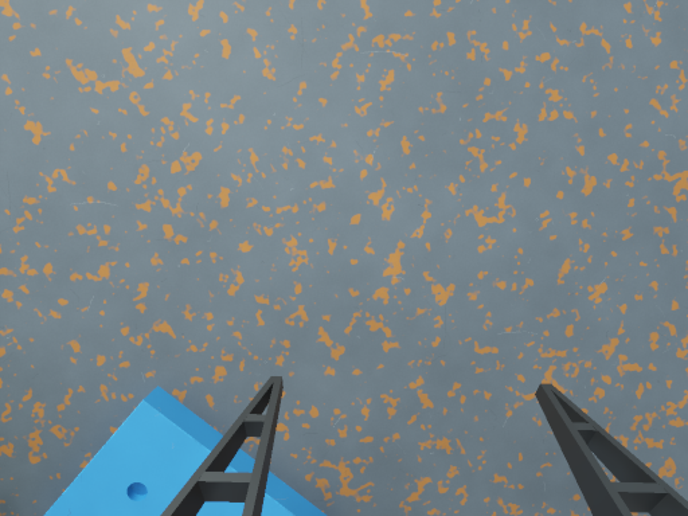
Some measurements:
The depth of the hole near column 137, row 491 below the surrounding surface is 0.4 cm.
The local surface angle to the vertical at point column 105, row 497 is 90°.
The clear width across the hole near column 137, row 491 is 1.0 cm.
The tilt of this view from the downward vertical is 6°.
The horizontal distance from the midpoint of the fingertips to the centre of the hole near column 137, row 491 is 14.0 cm.
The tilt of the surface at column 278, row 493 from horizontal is 89°.
